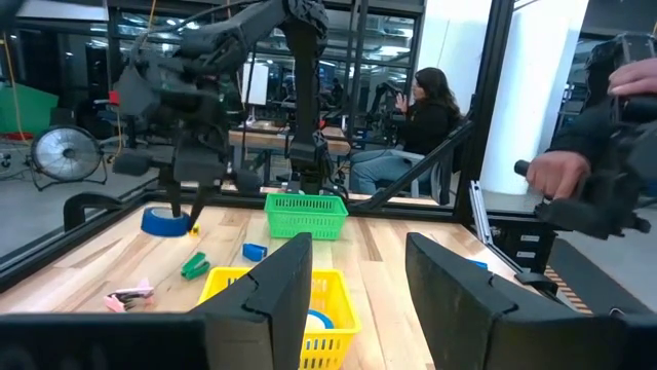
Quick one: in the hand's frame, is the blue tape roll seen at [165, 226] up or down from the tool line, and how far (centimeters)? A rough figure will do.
15 down
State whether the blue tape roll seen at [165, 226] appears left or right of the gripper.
left
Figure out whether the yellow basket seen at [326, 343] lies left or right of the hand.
left
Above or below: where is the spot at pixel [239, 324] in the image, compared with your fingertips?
below
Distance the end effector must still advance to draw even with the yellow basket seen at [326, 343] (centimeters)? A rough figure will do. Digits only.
14
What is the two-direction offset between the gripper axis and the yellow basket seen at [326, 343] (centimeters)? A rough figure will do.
1 left, then 18 down
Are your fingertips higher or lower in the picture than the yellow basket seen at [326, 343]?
higher
